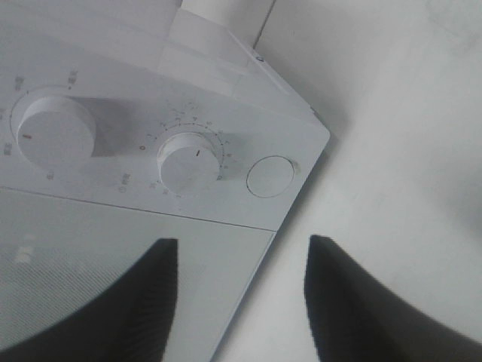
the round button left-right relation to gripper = Right.
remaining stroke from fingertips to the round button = 141 mm.
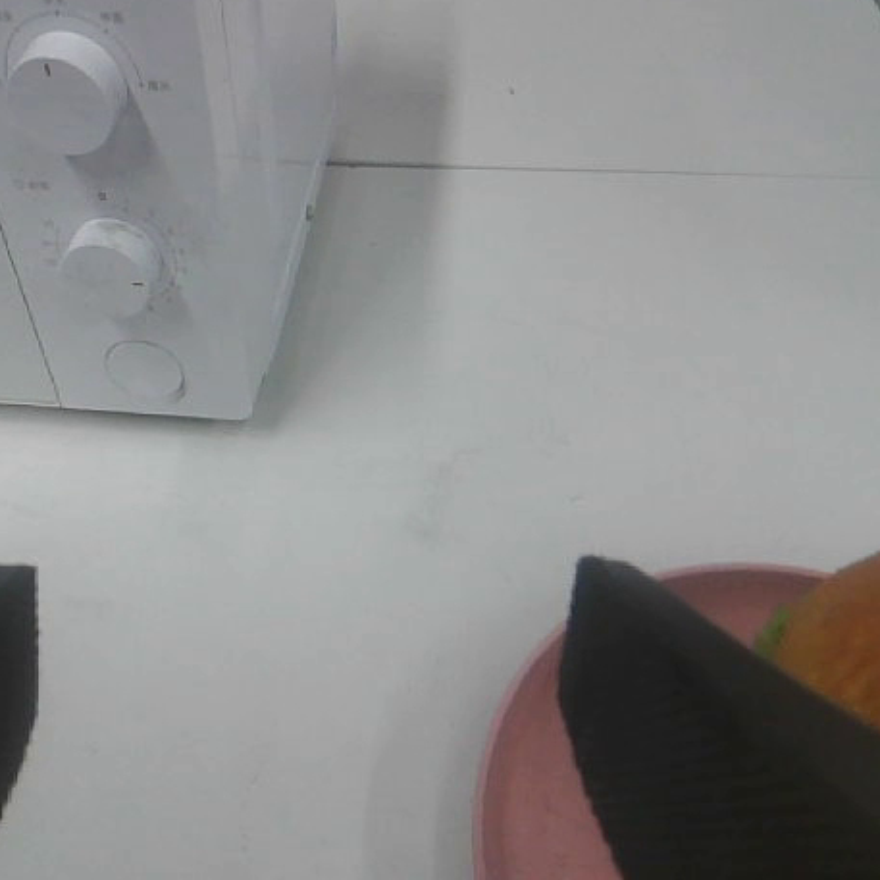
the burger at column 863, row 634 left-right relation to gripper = Right.
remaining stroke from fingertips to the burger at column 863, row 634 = 124 mm.
